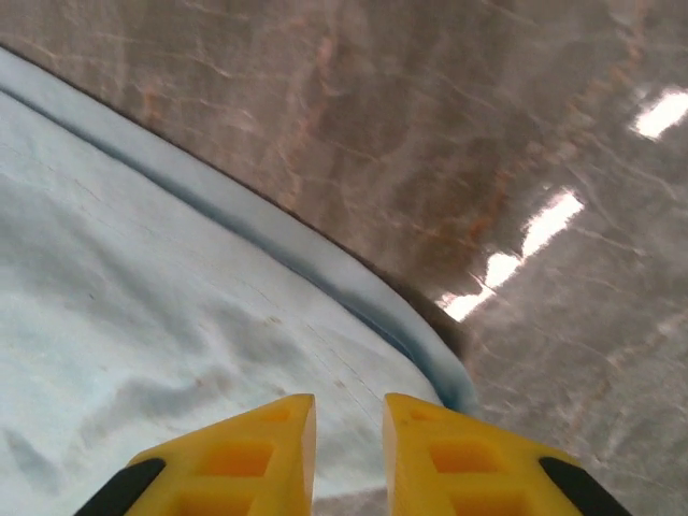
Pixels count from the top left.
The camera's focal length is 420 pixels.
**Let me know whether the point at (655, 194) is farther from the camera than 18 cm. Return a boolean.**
False

